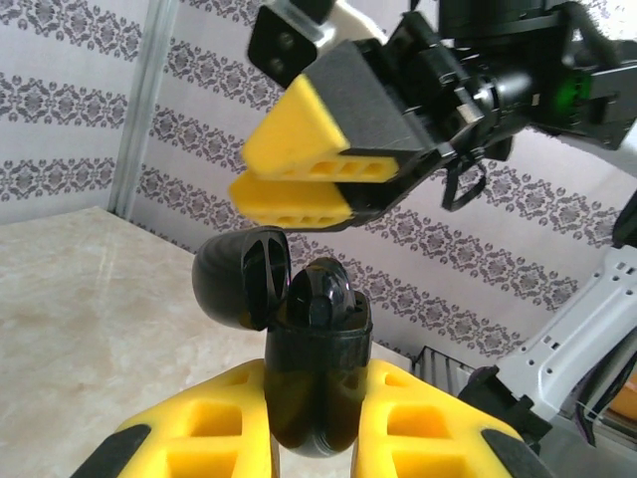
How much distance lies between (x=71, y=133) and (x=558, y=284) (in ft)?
3.00

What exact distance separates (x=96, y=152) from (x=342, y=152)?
78.6cm

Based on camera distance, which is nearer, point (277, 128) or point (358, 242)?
point (277, 128)

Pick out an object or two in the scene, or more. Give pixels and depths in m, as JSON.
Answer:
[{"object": "case", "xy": [317, 389], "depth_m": 0.068}, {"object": "glossy black earbud", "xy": [325, 294], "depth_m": 0.072}]

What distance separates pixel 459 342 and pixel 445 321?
0.163 ft

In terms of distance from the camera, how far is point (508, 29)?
0.20 m

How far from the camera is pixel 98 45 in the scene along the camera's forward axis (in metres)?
0.68

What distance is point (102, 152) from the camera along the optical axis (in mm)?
791

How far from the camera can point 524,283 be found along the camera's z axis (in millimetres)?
700

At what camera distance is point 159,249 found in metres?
0.75

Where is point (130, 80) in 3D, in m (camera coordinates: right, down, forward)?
(-0.364, -0.326, 0.780)

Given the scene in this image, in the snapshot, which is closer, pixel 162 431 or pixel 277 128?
pixel 162 431

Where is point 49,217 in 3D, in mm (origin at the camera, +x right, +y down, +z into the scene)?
(-483, -45, 713)

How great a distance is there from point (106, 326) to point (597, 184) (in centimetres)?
77.6

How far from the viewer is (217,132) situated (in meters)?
0.80

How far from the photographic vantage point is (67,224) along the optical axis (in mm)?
714

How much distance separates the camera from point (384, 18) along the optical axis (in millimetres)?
655

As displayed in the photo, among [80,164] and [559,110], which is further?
[80,164]
